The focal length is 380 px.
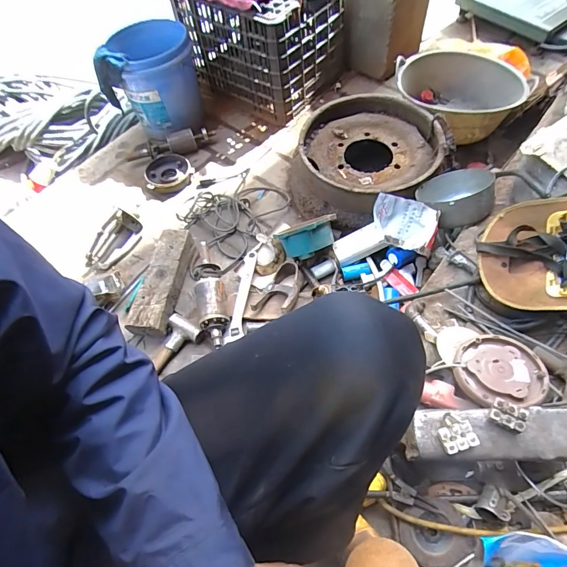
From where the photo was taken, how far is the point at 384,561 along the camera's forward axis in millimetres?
458

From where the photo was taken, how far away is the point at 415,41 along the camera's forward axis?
144.6cm

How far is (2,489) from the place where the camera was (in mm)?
174

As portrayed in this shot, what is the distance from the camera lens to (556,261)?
68.6cm

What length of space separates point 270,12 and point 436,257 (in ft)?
2.965

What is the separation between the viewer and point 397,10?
1332mm

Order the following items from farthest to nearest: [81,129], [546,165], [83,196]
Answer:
[81,129], [83,196], [546,165]

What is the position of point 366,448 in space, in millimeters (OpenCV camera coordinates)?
(56, 111, 240)

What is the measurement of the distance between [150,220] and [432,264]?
84.4 centimetres

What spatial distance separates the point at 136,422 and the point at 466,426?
42.0 cm

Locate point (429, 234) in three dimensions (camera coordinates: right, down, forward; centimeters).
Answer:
(34.5, -11.0, 88.7)

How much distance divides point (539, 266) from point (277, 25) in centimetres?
101.0

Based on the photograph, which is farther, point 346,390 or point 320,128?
point 320,128

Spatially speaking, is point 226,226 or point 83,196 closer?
point 226,226

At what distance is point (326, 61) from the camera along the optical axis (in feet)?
4.747

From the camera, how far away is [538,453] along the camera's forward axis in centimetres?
47.7

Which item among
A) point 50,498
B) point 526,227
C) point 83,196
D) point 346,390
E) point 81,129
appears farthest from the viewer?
point 81,129

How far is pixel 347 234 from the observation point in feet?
3.482

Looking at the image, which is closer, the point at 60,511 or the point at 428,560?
the point at 60,511

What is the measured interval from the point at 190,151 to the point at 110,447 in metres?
1.313

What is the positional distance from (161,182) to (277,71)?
0.535 metres

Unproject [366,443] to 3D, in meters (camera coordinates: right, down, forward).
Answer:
(0.055, 0.107, 0.239)

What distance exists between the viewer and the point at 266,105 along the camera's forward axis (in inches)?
57.95
